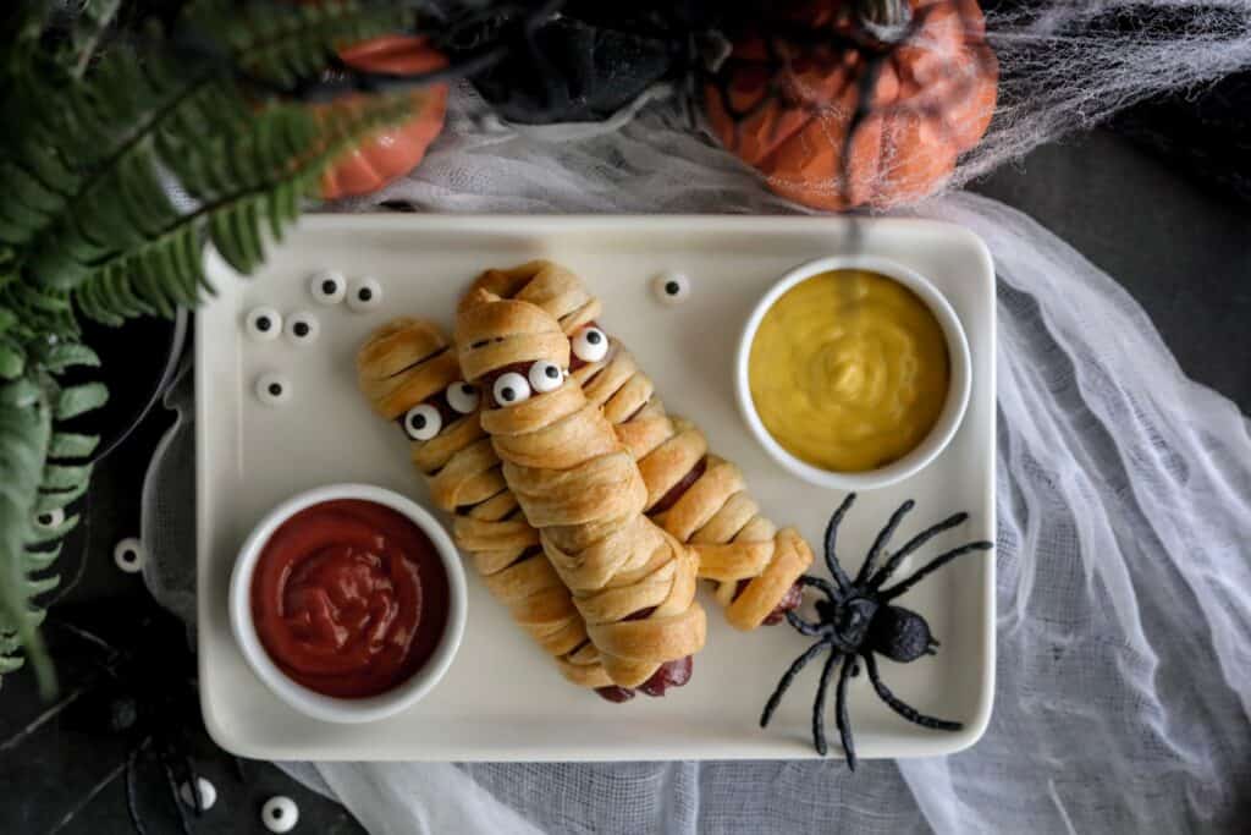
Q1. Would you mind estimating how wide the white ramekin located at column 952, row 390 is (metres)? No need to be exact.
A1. Maybe 0.07 m.

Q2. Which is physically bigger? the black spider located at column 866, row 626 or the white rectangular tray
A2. That's the white rectangular tray.

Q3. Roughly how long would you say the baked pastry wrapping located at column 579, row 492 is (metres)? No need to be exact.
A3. Looks like 0.13 m.

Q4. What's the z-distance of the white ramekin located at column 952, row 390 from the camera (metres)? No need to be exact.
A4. Close to 0.62 m.

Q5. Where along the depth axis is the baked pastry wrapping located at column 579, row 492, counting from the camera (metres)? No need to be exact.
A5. Looks like 0.60 m.

